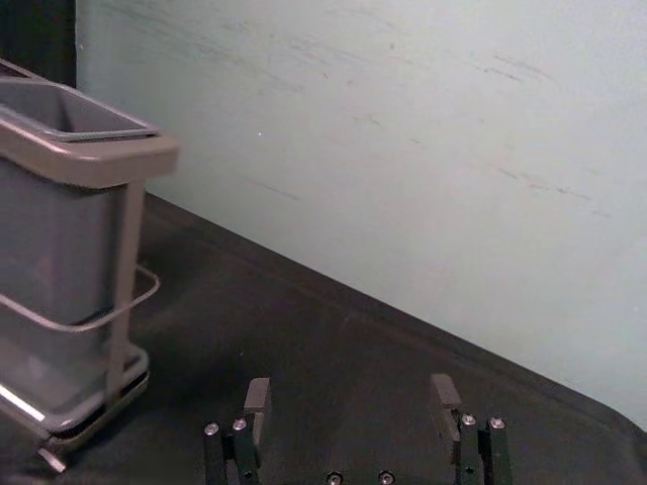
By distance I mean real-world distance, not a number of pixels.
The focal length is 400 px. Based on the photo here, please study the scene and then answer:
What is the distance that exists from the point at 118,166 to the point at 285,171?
600 millimetres

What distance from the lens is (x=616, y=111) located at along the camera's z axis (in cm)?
55.6

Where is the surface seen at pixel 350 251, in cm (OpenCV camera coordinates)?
(5.2, 1.5, 75.9)

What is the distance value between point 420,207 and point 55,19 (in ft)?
2.422

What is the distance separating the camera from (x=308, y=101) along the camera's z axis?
68.1cm

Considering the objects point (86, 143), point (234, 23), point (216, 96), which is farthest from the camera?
point (216, 96)

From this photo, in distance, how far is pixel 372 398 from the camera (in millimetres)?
311

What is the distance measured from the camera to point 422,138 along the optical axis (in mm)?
649

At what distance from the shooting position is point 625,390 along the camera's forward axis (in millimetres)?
695

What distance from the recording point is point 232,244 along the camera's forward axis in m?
0.437

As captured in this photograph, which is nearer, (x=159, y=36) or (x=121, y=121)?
(x=121, y=121)

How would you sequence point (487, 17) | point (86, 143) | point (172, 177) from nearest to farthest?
point (86, 143), point (487, 17), point (172, 177)

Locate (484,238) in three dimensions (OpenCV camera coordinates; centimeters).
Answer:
(27.5, -0.8, 67.6)

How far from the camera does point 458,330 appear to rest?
2.468 ft

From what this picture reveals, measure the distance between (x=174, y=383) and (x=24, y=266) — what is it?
129 millimetres

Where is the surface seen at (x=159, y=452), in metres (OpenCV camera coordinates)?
(-0.093, 0.119, 0.225)

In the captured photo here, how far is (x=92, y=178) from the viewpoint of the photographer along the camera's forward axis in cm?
14.1

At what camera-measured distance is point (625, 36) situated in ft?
1.722

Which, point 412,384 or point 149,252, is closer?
point 412,384

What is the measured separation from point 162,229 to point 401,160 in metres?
0.413

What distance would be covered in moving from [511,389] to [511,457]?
7.5 cm

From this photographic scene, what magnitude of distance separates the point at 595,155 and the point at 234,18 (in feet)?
2.015

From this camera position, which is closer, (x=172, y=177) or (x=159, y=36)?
(x=159, y=36)
